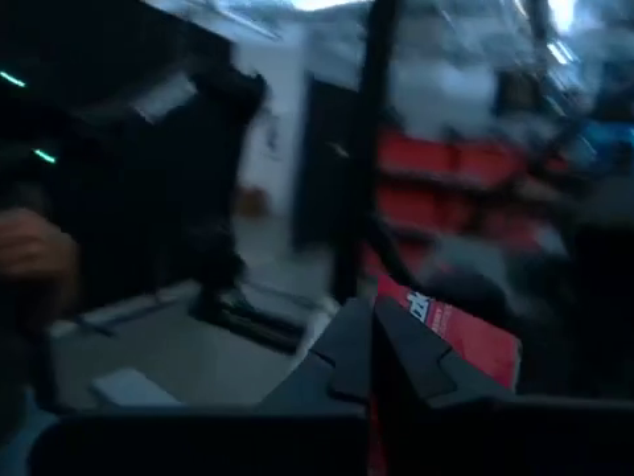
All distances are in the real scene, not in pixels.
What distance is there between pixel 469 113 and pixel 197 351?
105.02 inches

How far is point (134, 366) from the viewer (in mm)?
2054

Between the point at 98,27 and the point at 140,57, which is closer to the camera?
the point at 98,27

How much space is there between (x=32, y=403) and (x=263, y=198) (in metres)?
3.873

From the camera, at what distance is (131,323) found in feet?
8.200

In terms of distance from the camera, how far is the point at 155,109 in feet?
2.001

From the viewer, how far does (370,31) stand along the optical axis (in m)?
0.517

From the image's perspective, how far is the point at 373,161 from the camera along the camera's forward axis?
547mm

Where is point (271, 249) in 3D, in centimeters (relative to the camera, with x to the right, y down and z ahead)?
(-42.7, 10.7, 406.9)

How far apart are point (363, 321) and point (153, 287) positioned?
2997 mm

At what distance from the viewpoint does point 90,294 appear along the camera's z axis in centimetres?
244.6

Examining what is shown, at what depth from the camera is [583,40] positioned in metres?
3.035

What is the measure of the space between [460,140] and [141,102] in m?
3.187

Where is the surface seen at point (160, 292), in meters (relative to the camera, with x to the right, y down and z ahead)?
(-1.057, 0.371, 2.910)

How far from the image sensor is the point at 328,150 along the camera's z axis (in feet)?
13.387

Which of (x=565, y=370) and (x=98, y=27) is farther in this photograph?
(x=98, y=27)

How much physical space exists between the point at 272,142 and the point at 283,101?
413 millimetres

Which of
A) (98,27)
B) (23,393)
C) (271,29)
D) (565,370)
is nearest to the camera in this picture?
(565,370)

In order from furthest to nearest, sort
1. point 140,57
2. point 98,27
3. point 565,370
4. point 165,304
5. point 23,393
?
point 165,304 > point 140,57 > point 98,27 > point 23,393 > point 565,370

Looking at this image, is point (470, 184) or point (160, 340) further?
point (470, 184)

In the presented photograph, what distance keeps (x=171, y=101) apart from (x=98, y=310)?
2.250 meters

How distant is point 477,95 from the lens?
336.0cm

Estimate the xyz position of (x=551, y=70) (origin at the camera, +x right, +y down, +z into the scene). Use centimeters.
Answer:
(173.6, -123.6, 316.2)
